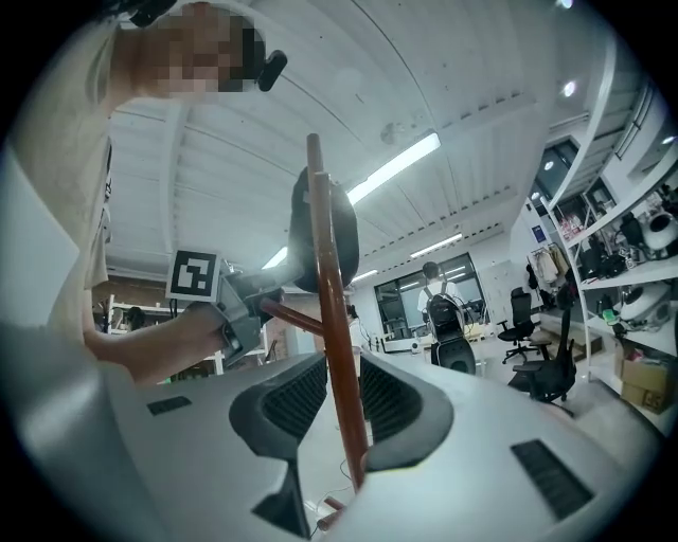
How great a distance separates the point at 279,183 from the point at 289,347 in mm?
3821

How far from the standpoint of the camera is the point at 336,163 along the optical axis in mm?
1512

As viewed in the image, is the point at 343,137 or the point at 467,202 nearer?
the point at 343,137

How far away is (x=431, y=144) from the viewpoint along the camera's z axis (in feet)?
3.313

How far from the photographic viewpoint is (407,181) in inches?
74.12

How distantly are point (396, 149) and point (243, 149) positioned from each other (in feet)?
5.104

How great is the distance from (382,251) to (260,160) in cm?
309.6

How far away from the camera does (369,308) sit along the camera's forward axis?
206.51 inches

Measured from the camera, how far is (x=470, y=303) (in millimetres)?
3891

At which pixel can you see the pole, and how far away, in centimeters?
[331,319], 18.5 centimeters

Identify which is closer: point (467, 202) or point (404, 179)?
point (404, 179)

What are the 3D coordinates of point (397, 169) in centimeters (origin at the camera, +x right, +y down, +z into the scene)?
(49.0, -95.5, 126.3)

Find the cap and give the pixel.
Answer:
(344, 231)

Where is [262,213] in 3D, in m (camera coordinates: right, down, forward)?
(-1.143, -0.848, 1.993)

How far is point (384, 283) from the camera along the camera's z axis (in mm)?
5400

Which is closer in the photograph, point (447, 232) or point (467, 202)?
point (467, 202)

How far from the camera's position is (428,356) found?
3859 mm

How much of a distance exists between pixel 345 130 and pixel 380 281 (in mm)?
4693

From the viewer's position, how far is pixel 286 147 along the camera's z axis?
123.6cm
